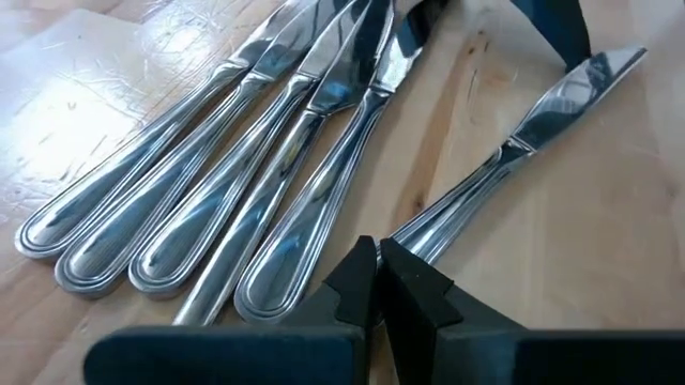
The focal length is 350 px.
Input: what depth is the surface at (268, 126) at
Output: I'd estimate 17.4 cm.
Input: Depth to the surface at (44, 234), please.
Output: The depth is 13.8 cm.
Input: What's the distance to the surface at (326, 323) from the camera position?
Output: I'd estimate 5.8 cm.
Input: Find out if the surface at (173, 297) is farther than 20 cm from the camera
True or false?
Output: False.
